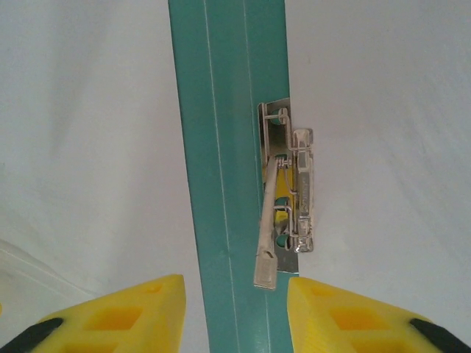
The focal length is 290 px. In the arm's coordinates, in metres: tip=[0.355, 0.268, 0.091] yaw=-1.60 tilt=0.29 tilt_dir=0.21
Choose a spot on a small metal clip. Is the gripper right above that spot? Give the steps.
Small metal clip: pixel (287, 191)
Spot straight below the gripper: (247, 221)
Offset right in the picture ~ 0.022 m
Offset up in the picture ~ 0.018 m
Picture right, in the arm's axes = (cos(yaw), sin(yaw)) = (cos(-1.60), sin(-1.60)) = (-0.029, -1.000)
Picture up, in the arm's axes = (-sin(yaw), cos(yaw)) = (1.000, -0.029)
Move = offset right * picture right + offset up * picture up = 0.022 * (-0.029, -1.000) + 0.018 * (1.000, -0.029) = (0.017, -0.023) m
Goal = tip + move = (0.355, 0.268) + (0.017, -0.023) = (0.372, 0.245) m
Length of the move = sqrt(0.017**2 + (-0.023)**2) = 0.029 m
Lined up (within 0.02 m)? 0.029 >= 0.02, so no
